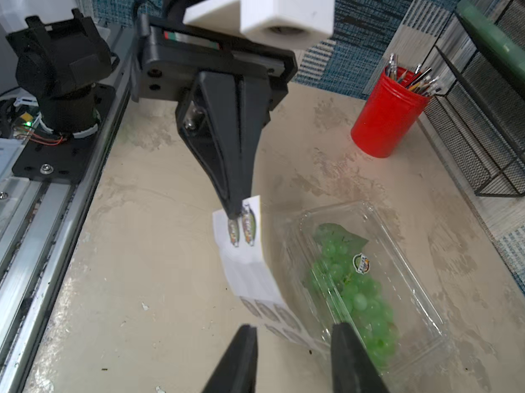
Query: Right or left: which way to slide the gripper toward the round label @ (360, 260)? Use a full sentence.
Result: The side of the gripper that the round label @ (360, 260) is on is the right.
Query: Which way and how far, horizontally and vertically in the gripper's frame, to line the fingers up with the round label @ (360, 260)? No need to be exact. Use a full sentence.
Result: To center the round label @ (360, 260) on the tool axis, the gripper moves 7 cm to the right and 14 cm down.
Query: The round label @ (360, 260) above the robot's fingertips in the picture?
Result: Yes.
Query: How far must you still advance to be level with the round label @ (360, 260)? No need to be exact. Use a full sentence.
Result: For the fingertips to be even with the round label @ (360, 260), the arm must advance 20 cm.
